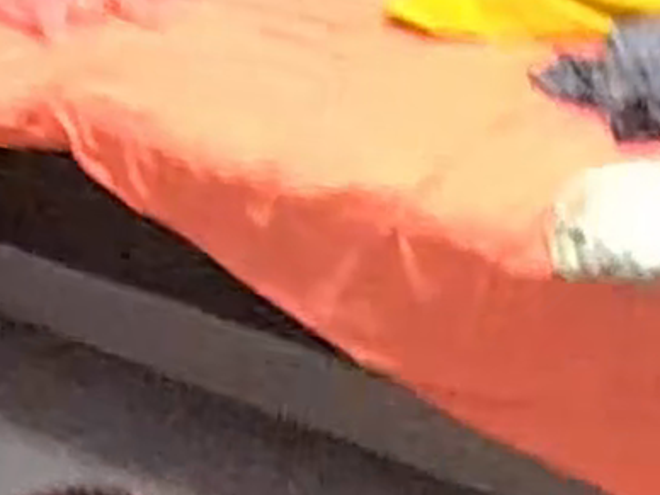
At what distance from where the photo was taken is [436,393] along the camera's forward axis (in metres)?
1.679

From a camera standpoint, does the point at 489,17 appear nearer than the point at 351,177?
No

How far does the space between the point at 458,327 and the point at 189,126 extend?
0.444 m

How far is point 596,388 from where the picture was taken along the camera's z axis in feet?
5.208

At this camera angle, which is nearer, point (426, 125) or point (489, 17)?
point (426, 125)

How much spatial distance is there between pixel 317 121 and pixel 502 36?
1.118 ft

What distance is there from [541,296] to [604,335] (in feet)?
0.284

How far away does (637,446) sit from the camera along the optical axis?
1.590m

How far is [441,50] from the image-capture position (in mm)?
1892

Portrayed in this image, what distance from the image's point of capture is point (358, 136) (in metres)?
1.735

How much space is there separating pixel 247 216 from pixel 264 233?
4.5 cm

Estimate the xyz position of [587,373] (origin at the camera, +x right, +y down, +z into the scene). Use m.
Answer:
(0.309, 0.151, 1.591)

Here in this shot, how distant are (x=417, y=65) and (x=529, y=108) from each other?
7.69 inches

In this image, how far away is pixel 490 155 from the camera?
1.675 meters

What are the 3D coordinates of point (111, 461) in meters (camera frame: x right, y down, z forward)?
(-0.342, 0.336, 2.088)

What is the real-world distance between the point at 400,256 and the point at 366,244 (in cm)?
4.9

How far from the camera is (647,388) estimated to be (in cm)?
155.4

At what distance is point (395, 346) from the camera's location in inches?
66.49

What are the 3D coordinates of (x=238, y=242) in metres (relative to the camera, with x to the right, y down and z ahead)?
(-0.119, -0.006, 1.749)

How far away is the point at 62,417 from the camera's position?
82.07 inches
